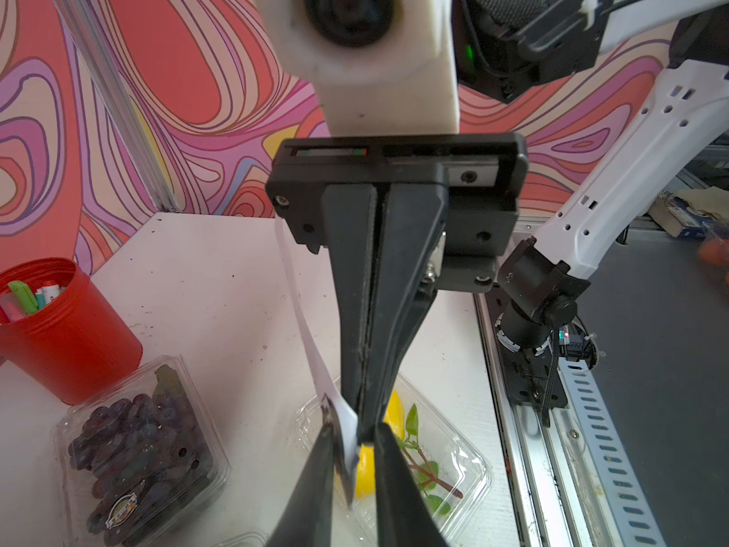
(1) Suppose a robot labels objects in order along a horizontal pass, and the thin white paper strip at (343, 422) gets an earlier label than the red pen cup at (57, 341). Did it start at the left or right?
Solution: right
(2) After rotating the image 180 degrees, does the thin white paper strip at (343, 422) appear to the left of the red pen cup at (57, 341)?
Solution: yes
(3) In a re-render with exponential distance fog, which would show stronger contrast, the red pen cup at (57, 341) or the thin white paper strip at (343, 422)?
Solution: the thin white paper strip
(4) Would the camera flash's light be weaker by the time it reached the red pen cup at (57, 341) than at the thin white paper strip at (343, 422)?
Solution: yes
